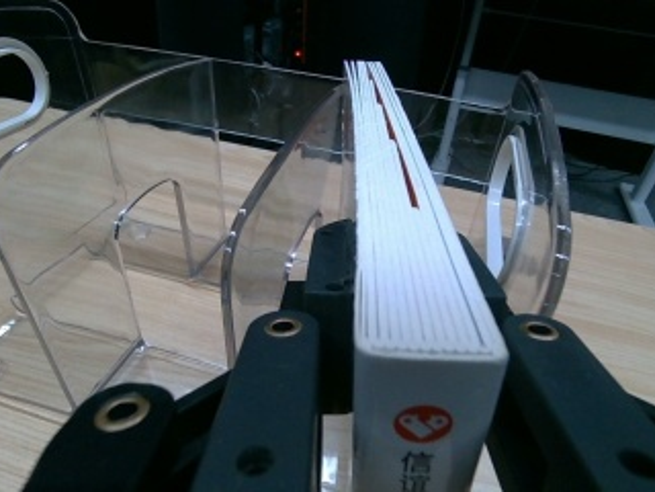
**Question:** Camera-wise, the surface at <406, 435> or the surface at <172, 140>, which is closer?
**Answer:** surface at <406, 435>

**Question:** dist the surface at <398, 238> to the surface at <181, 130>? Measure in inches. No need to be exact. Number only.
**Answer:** 7

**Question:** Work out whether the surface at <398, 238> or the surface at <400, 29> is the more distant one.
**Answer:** surface at <400, 29>

